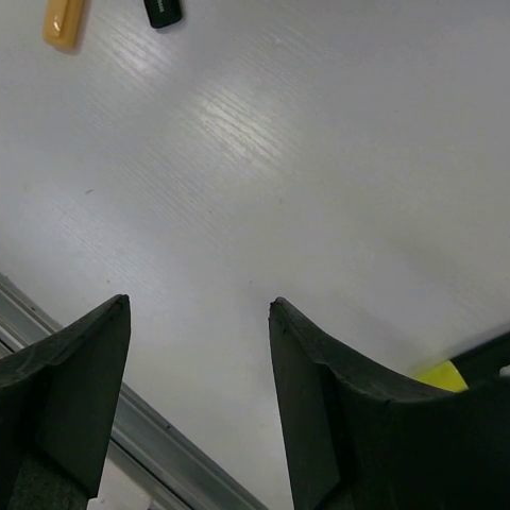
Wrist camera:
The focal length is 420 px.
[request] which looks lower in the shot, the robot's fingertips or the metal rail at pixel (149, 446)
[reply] the metal rail at pixel (149, 446)
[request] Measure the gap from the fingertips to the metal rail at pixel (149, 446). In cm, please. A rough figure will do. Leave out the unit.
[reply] 26
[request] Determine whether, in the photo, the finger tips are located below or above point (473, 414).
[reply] above
